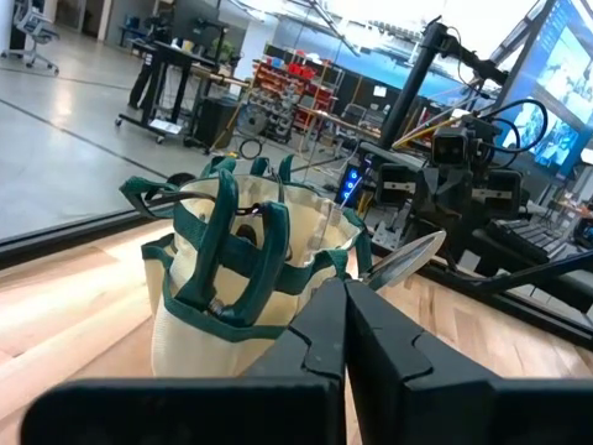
3 inches — is the surface at (521, 396) closer than that to the camera? (Y/N)
Y

So how far away from us is the surface at (374, 364) in this picture in inches?
2.8 inches

What's nearer the camera in this picture, the surface at (316, 323) or the surface at (26, 166)?
the surface at (316, 323)

Depth reading at the surface at (0, 391) in inches?
9.6 inches

Could you estimate how far the surface at (288, 340) is from the camera in inches?
2.7 inches

